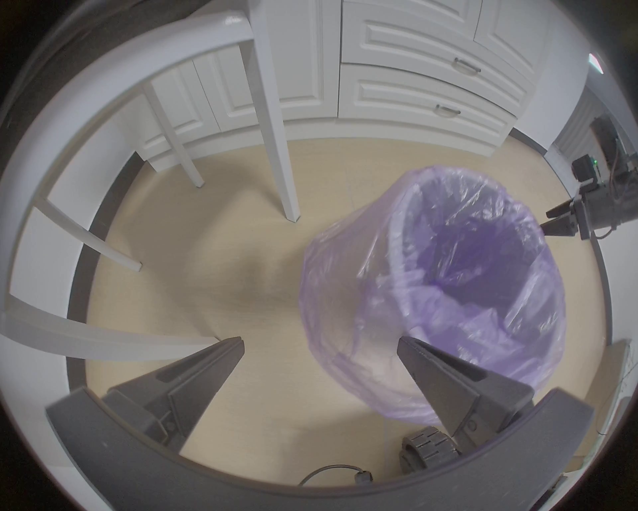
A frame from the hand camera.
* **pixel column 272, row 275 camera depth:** 36 cm
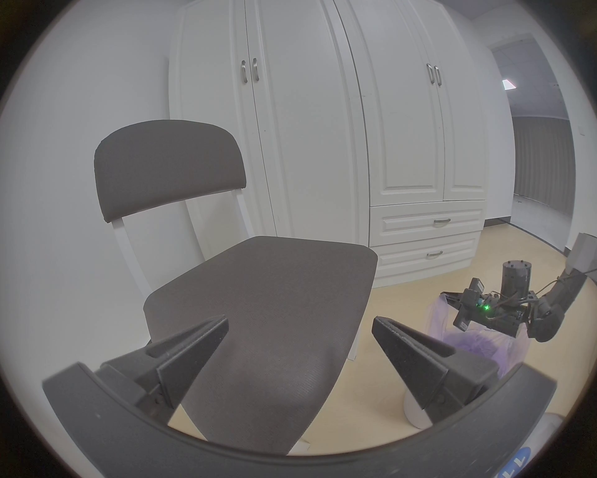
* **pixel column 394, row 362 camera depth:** 6 cm
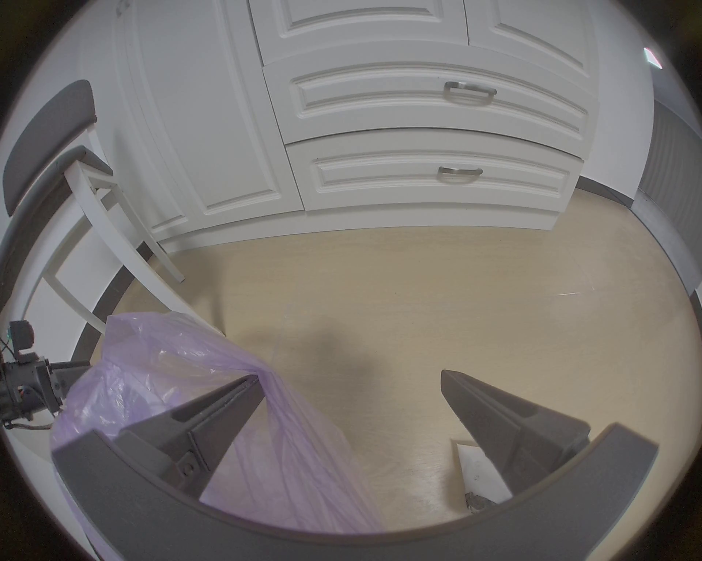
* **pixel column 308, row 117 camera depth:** 31 cm
